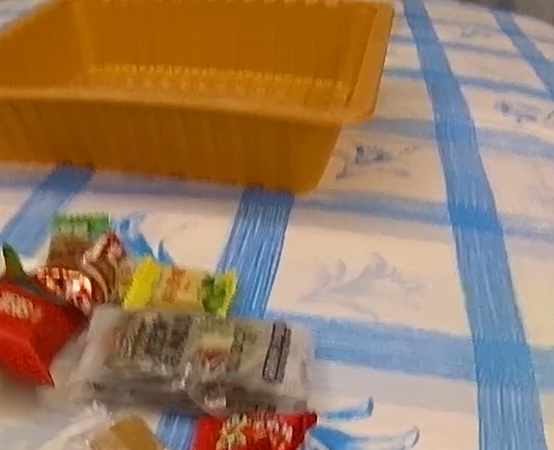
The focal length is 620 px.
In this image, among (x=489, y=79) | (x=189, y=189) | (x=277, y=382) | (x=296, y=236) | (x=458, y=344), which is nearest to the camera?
(x=277, y=382)

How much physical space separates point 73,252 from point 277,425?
0.133 m

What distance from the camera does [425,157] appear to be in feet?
1.292

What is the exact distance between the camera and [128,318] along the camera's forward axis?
0.232 meters

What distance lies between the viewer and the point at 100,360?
0.704 feet

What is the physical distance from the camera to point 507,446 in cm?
21.1

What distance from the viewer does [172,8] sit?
478mm

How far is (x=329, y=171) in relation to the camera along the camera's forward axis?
14.63 inches

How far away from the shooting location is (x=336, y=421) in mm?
218

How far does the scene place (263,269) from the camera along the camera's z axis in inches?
11.50

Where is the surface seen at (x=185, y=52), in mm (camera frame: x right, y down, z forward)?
(-67, -139, 490)

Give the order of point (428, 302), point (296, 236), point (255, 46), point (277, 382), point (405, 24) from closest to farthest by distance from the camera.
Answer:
point (277, 382) → point (428, 302) → point (296, 236) → point (255, 46) → point (405, 24)

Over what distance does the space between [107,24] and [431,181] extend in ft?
0.956

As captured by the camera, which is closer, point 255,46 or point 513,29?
point 255,46

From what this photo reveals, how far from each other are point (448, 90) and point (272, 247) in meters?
0.264

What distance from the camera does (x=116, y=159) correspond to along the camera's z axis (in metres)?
0.361

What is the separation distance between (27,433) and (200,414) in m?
0.065

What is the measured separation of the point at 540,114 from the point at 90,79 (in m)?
0.357

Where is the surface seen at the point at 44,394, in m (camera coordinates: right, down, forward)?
(-0.088, 0.063, 0.222)

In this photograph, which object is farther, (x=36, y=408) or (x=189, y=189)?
(x=189, y=189)

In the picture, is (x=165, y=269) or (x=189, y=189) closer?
(x=165, y=269)

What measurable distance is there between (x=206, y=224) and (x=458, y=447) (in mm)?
170

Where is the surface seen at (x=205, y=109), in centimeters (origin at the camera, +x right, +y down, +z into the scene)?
(-3.4, -5.8, 31.1)
